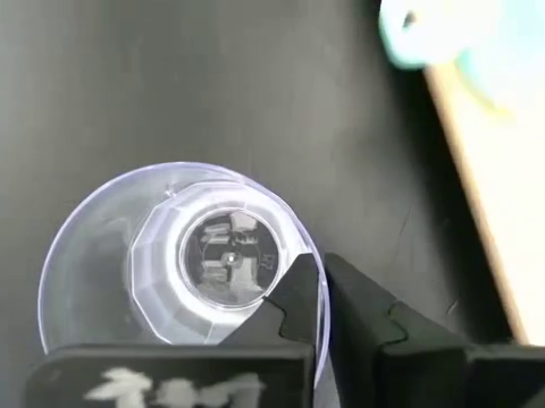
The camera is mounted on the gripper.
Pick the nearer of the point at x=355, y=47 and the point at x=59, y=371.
the point at x=59, y=371

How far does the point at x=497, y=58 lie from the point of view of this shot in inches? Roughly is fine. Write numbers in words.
six inches

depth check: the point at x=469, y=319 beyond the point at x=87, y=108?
no

